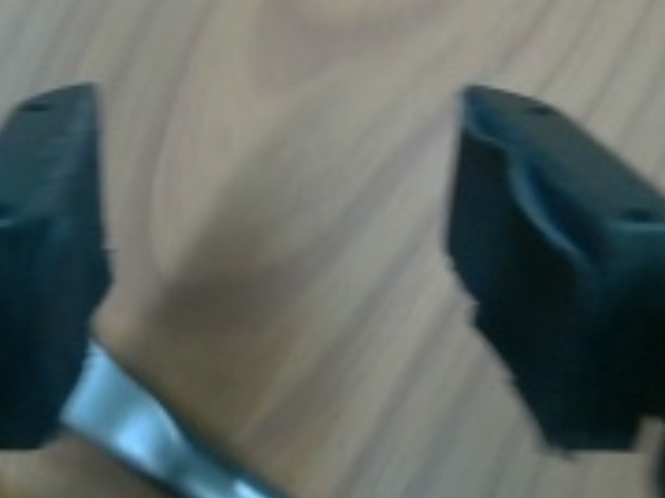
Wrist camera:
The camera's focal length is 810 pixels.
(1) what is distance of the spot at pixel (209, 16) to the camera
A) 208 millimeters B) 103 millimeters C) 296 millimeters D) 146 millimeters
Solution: D
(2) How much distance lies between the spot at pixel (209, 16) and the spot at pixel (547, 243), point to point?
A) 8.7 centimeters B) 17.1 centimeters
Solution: A
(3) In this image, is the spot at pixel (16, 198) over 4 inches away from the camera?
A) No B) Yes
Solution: A
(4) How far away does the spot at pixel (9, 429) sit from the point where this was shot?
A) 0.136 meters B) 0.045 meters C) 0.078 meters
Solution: C
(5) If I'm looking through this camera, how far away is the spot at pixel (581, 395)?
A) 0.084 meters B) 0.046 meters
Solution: A
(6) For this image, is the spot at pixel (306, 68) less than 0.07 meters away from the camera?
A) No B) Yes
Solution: A
